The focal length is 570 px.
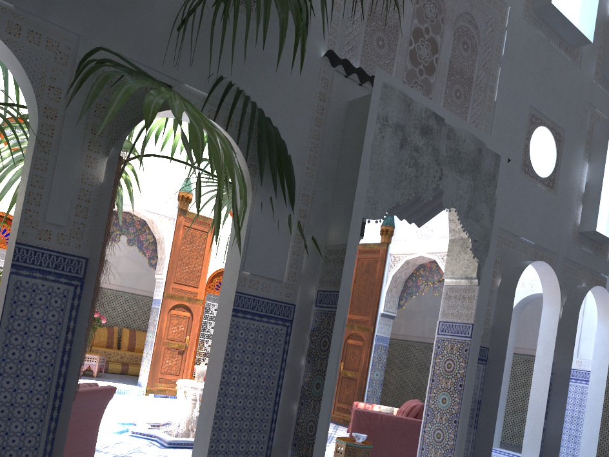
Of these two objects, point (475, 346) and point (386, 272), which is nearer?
point (475, 346)

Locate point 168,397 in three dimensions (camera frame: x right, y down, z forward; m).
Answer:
(-1.84, 2.26, 7.36)

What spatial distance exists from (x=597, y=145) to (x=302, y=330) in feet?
11.3

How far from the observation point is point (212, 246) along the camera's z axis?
7.96m

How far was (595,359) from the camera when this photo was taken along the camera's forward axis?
198 inches

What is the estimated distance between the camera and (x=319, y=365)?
2.97 metres

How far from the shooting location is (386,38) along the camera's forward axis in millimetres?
3598

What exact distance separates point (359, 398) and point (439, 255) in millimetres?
2113

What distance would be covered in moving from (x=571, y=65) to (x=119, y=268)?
23.8ft

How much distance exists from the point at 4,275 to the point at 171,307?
5407mm

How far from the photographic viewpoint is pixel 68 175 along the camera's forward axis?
7.83 feet

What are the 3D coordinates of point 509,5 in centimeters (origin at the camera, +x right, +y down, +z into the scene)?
(148, -158, 439)

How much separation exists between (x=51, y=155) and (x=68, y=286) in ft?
1.75

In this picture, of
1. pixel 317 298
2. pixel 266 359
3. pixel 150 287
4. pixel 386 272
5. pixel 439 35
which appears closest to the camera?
pixel 266 359

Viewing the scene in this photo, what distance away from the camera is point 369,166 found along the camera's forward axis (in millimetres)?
3055

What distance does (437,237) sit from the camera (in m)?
7.01

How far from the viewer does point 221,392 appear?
2.74 metres

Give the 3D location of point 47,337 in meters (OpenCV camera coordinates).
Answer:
(-1.06, 0.44, 2.28)

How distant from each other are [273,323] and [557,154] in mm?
3064

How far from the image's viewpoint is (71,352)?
2319mm

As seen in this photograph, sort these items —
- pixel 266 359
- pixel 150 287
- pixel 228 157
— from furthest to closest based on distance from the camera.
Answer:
pixel 150 287 → pixel 266 359 → pixel 228 157

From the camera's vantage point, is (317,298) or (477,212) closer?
(317,298)

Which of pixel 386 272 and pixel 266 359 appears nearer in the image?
pixel 266 359
